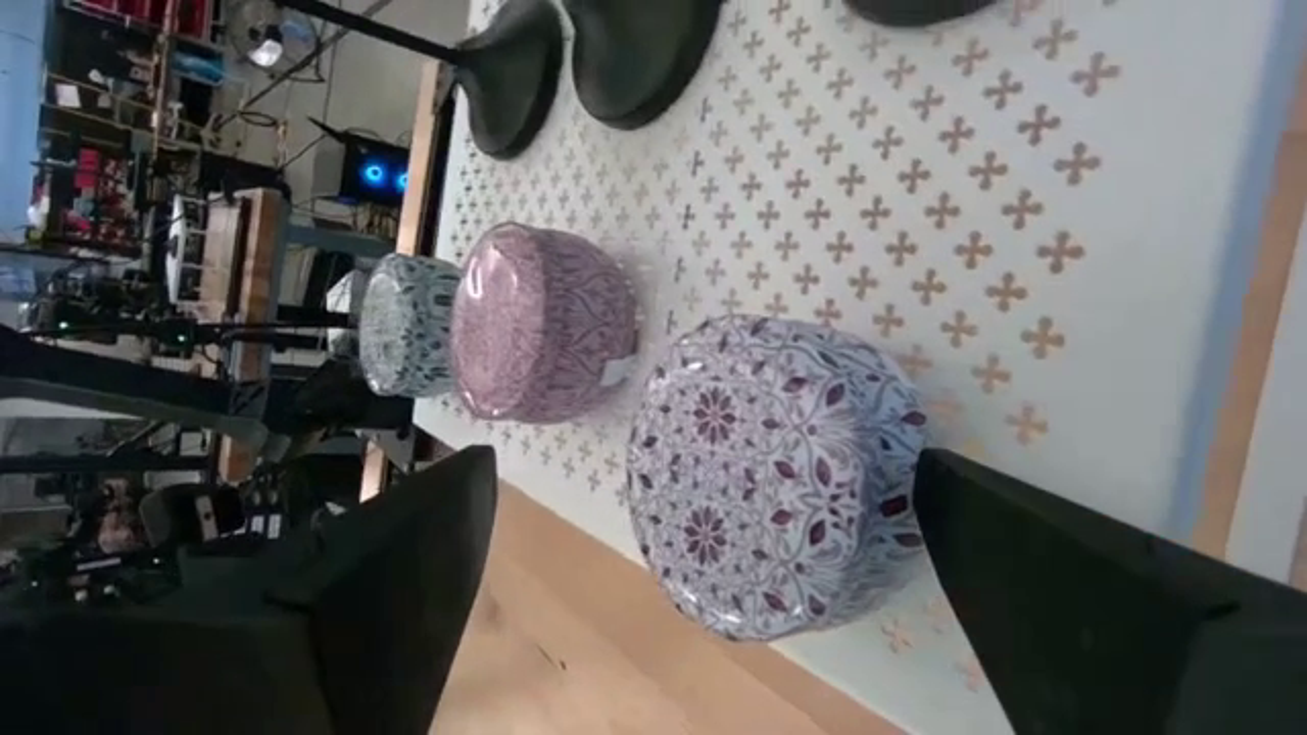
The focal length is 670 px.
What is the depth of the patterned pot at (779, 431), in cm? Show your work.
Real span ≈ 5.6 cm
Edges: (770, 637), (782, 320)
Apparent span = √((782 - 770)² + (637 - 320)²) = 317 px
Depth = focal length × real span / apparent span = 670 × 5.6 / 317 = 11.8 cm
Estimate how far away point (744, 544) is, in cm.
12.0
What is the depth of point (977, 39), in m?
0.133
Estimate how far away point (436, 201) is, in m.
0.733
